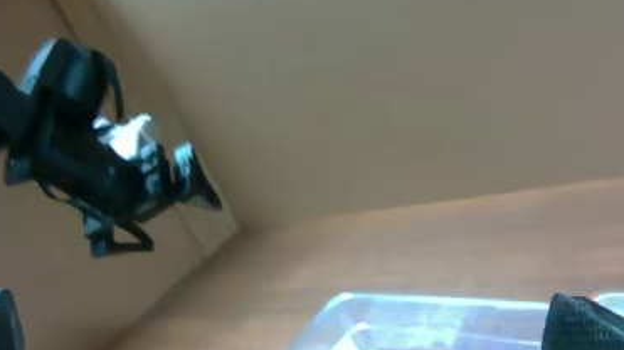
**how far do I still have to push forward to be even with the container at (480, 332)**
roughly 0.24 m

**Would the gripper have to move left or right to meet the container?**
right

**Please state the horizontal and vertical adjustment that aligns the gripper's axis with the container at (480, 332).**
0.14 m to the right, 0.25 m down

